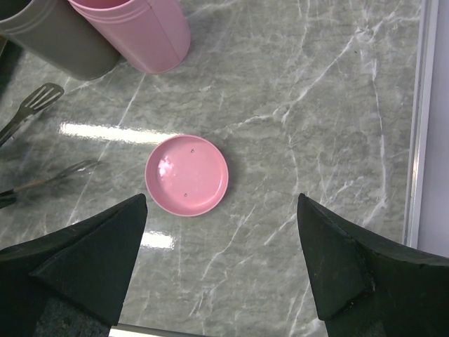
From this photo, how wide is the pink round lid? approximately 113 mm
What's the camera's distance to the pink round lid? approximately 391 mm
